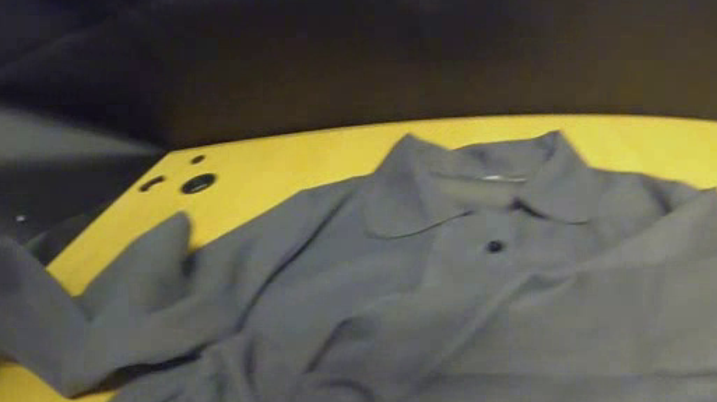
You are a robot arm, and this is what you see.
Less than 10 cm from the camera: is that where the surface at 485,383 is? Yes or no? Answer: no
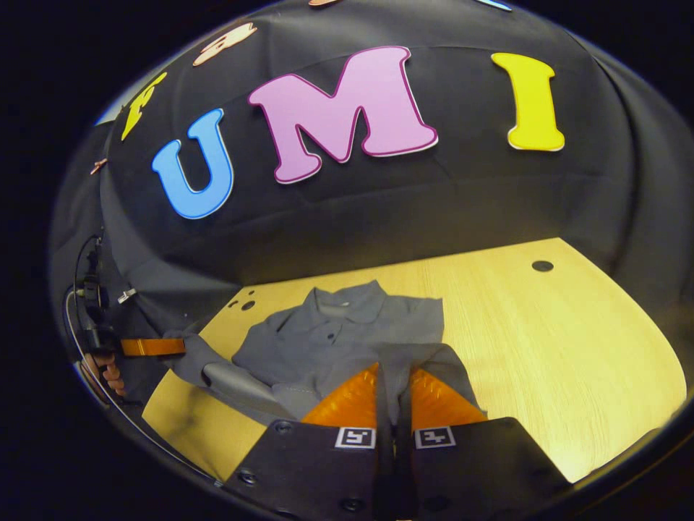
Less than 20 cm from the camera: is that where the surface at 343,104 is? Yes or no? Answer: no
